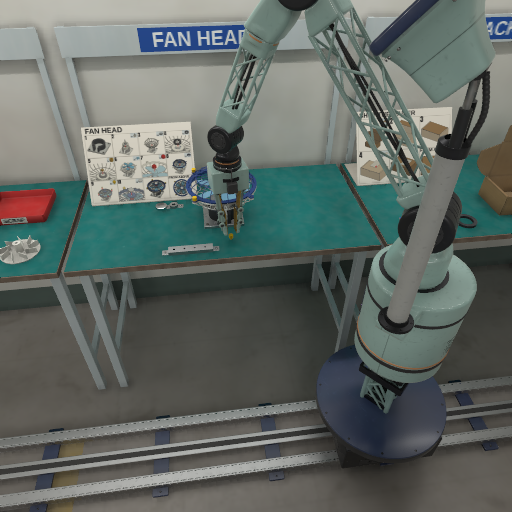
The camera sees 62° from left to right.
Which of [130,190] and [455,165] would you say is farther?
[130,190]

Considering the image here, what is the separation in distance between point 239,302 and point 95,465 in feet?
3.427

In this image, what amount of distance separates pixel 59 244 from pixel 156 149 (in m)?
0.517

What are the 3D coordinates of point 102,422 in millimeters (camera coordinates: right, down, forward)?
(-663, 719, 1827)

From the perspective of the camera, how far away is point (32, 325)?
7.322 feet

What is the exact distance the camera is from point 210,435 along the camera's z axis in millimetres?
1784

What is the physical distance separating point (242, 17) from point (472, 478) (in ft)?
6.419

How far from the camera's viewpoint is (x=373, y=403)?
1610mm

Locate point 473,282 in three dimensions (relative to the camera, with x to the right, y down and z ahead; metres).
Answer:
(0.612, 0.075, 1.191)

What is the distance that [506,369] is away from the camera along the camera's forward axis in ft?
6.662

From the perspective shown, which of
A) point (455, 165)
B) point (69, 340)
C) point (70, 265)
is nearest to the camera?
point (455, 165)

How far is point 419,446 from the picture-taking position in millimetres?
1488

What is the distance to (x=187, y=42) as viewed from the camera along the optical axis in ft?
5.063

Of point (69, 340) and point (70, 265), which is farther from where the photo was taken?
point (69, 340)

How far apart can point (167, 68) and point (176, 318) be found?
4.074ft

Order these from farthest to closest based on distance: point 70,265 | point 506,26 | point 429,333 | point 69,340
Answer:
1. point 69,340
2. point 506,26
3. point 70,265
4. point 429,333

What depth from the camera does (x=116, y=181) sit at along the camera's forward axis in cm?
168.3

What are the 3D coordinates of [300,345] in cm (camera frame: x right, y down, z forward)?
(22.5, 45.2, 213.6)

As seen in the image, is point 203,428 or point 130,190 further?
point 203,428

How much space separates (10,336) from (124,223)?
3.588 feet

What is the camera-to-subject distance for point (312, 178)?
185.9cm

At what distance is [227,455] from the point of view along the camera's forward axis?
172.1cm

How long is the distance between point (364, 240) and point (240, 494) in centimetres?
106.7
